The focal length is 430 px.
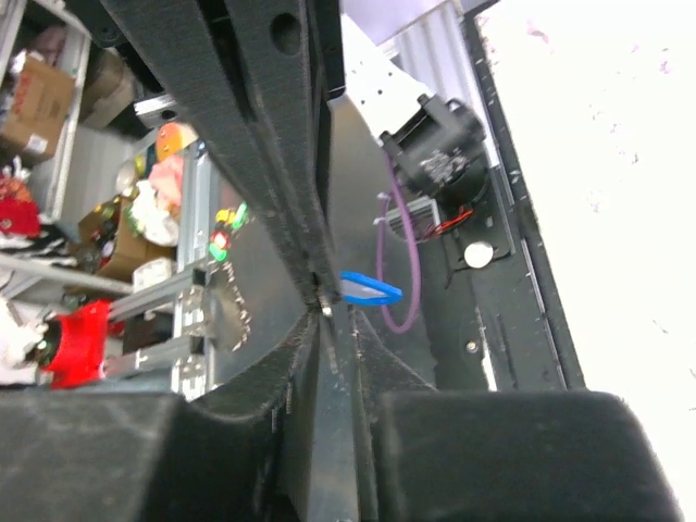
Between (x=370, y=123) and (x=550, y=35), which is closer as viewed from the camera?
(x=370, y=123)

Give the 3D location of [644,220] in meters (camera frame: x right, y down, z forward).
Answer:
(0.273, -0.040, 0.393)

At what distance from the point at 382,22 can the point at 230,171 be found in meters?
0.611

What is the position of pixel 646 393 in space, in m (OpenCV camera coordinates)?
(0.251, 0.110, 0.358)

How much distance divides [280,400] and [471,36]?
24.35 inches

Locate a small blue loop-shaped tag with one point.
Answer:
[370,289]

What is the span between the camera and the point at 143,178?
2.191 meters

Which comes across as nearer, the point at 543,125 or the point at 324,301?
the point at 324,301

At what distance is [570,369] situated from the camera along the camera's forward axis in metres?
0.396

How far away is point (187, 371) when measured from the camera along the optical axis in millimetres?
695

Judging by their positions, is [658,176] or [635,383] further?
[658,176]

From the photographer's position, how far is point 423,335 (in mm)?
484

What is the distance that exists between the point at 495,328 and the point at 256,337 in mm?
346

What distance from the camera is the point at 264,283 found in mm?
648

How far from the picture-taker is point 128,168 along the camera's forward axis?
2332 mm

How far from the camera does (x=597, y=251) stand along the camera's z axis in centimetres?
40.8

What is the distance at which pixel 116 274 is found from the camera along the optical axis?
1904 millimetres

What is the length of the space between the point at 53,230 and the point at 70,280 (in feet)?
0.702
